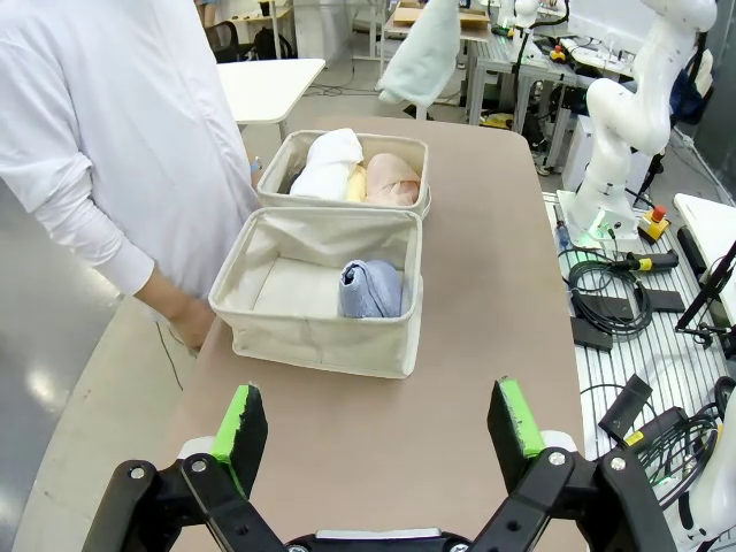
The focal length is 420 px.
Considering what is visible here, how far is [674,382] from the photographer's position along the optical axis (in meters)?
0.714

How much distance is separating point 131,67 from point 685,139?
4480mm

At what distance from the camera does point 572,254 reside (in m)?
0.968

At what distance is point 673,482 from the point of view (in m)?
0.481

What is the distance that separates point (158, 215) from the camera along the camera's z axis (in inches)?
24.95

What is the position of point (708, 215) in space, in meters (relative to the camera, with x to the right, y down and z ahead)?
(1.072, -0.207, 0.980)

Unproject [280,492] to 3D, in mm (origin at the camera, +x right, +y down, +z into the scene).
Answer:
(-112, 271, 481)

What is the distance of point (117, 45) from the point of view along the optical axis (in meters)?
0.458

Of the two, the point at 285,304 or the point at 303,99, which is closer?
the point at 285,304

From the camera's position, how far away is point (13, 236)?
2.191 m

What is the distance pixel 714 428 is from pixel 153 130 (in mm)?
1147

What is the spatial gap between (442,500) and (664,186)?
317.7 cm

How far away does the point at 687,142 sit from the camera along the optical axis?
3.064 meters

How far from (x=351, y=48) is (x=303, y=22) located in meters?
0.898

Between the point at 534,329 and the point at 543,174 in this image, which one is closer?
the point at 534,329

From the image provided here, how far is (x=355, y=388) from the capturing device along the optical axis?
0.584 m

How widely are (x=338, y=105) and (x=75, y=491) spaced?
321.3cm

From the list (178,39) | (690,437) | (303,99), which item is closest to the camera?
(178,39)

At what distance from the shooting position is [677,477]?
1.688 feet

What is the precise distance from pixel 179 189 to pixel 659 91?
3.104ft

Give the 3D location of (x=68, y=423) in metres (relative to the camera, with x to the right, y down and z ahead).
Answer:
(-1.269, 0.603, 1.375)

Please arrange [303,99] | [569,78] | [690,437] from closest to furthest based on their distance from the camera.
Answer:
[690,437]
[569,78]
[303,99]

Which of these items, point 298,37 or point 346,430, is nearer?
point 346,430
